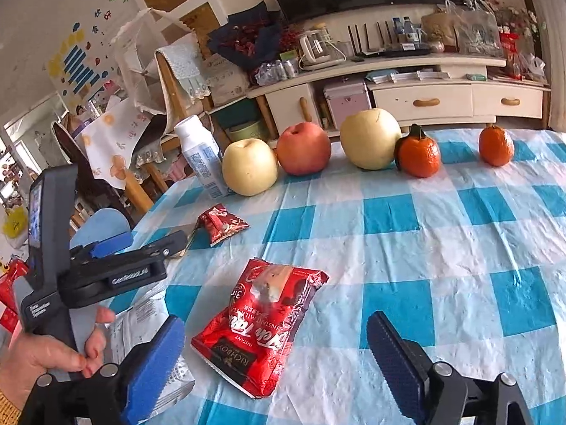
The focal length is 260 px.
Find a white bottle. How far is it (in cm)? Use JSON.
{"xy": [200, 150], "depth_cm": 33.9}
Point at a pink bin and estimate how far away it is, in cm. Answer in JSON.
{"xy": [347, 96], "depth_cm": 106.5}
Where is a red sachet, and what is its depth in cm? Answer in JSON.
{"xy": [247, 343], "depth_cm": 18.6}
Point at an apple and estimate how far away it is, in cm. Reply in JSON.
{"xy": [305, 147], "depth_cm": 31.2}
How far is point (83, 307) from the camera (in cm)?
13.9
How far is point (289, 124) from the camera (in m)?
1.299
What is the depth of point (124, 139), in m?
1.157
